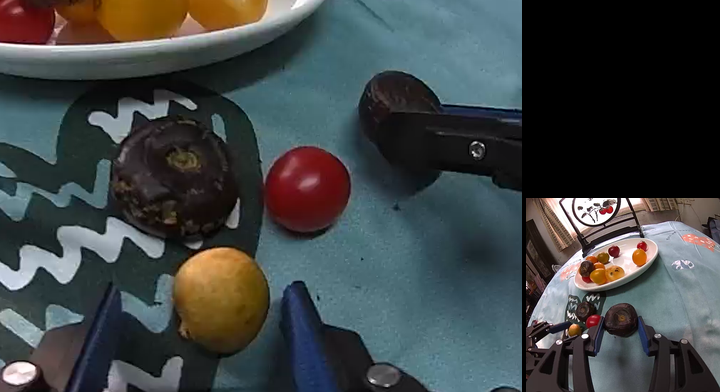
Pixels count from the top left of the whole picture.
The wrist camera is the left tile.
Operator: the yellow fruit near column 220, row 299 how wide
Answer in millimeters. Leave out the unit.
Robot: 26
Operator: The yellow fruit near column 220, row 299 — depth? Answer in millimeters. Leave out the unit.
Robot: 110
